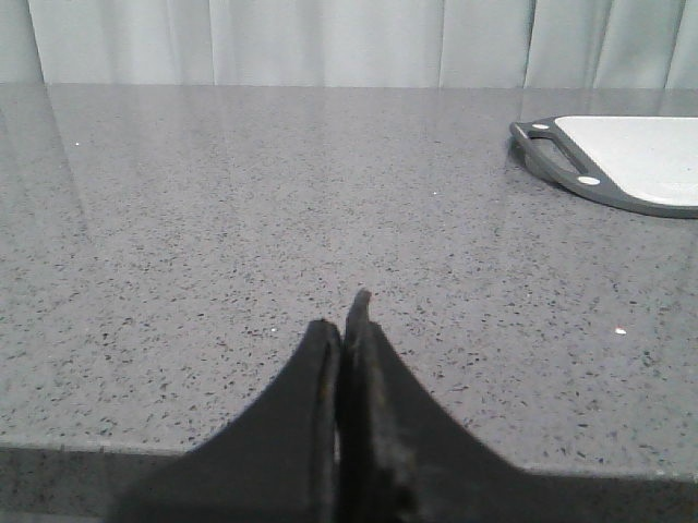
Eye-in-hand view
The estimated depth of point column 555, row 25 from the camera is 69.4 cm.
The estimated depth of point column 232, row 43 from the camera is 73.5 cm.
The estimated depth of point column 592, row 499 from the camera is 17.8 cm.
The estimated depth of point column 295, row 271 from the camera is 29.5 cm.
